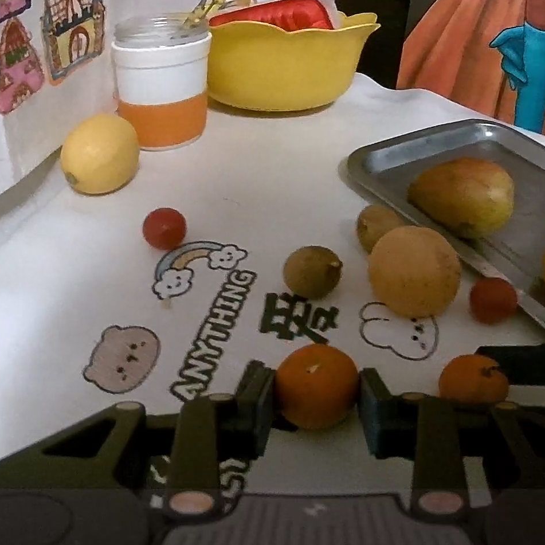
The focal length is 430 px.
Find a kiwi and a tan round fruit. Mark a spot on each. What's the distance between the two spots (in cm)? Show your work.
Kiwi: at (313, 268), depth ~ 20.0 cm
Tan round fruit: at (415, 270), depth ~ 19.2 cm
Gap in the image plane ~ 4.7 cm
Depth gap = 20.0 - 19.2 = 0.8 cm
Distance = sqrt(gap in the image plane**2 + depth gap**2) = sqrt(4.7**2 + 0.8**2) = 4.8 cm
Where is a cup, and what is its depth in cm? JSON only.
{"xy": [157, 56], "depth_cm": 27.0}
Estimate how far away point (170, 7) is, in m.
0.351
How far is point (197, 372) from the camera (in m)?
0.173
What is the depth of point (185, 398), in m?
0.162
